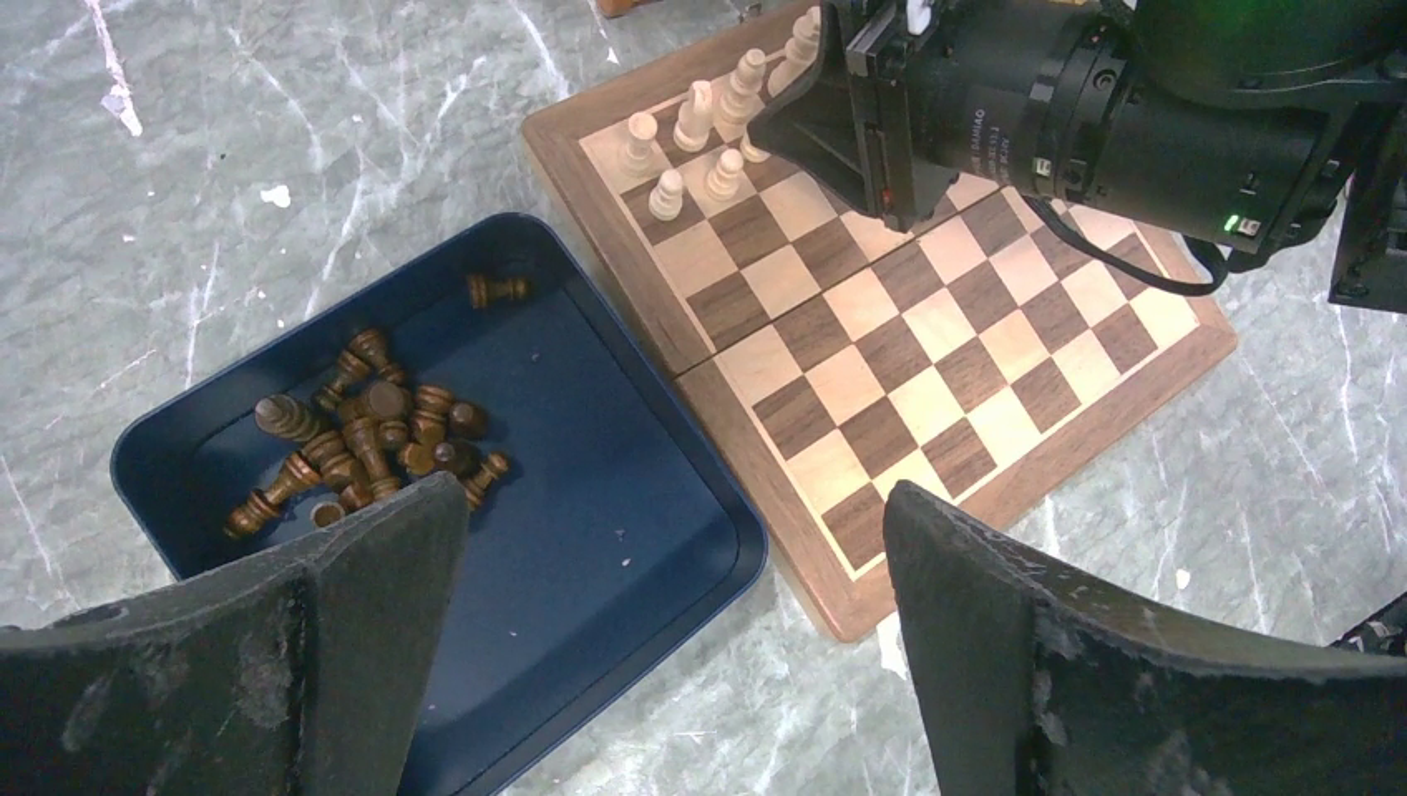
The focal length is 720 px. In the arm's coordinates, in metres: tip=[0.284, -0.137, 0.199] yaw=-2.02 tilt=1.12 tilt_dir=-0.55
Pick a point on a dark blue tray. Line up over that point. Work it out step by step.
Dark blue tray: at (618, 543)
Where the gripper would land: (607, 530)
Offset right in the image ≈ 0.005 m
Offset up in the image ≈ -0.005 m
Image right, in the arm's axes = (cos(yaw), sin(yaw)) = (cos(-2.02), sin(-2.02)) = (-0.434, -0.901)
Image up, in the arm's axes = (-sin(yaw), cos(yaw)) = (0.901, -0.434)
Move = offset right × image right + offset up × image up = 0.005 × (-0.434, -0.901) + (-0.005) × (0.901, -0.434) = (-0.007, -0.002) m
New position = tip + move = (0.284, -0.137) + (-0.007, -0.002) = (0.277, -0.139) m
Distance to move = √((-0.007)² + (-0.002)²) = 0.007 m
Lined up before the move (within 0.02 m)? 0.007 < 0.02, so yes
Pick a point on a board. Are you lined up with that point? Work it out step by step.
Board: at (944, 357)
Where the gripper would land: (607, 530)
Offset right in the image ≈ 0.162 m
Offset up in the image ≈ 0.087 m
Image right, in the arm's axes = (cos(yaw), sin(yaw)) = (cos(-2.02), sin(-2.02)) = (-0.434, -0.901)
Image up, in the arm's axes = (-sin(yaw), cos(yaw)) = (0.901, -0.434)
Move = offset right × image right + offset up × image up = 0.162 × (-0.434, -0.901) + 0.087 × (0.901, -0.434) = (0.008, -0.184) m
New position = tip + move = (0.284, -0.137) + (0.008, -0.184) = (0.292, -0.321) m
Distance to move = √(0.008² + (-0.184)²) = 0.184 m
Lined up (within 0.02 m)? 0.184 ≥ 0.02, so no
